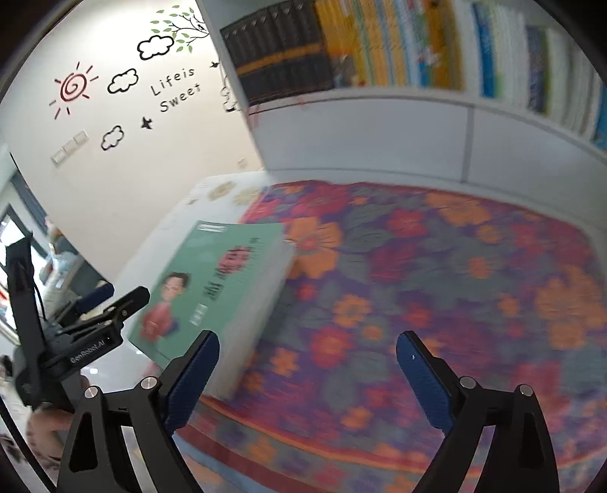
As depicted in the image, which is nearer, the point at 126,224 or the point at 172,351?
the point at 172,351

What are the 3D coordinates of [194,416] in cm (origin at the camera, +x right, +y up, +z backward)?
(-13.8, -18.3, -22.2)

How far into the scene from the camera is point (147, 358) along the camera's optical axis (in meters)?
0.305

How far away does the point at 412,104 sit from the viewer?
1.034 ft

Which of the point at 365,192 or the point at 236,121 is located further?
the point at 236,121

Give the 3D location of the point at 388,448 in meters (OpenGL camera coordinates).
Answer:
(0.079, -0.172, -0.163)

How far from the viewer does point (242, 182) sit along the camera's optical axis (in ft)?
1.960

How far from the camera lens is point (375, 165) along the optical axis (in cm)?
46.0

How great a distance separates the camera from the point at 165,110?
1126mm

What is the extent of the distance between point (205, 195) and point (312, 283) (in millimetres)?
492

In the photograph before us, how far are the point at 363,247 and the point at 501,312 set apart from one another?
0.701 ft

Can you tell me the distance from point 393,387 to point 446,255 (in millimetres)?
190

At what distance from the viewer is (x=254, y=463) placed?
17.6 cm

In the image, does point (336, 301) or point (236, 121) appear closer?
point (336, 301)

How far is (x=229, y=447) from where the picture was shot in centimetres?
19.2

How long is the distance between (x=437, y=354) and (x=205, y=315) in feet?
0.850

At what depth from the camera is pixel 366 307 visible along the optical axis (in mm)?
269

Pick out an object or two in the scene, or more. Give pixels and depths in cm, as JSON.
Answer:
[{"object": "white bookcase", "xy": [379, 125], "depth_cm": 38.0}, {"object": "floral cloth", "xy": [447, 273], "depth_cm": 26.5}, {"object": "wall", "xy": [125, 159], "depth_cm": 100.4}]
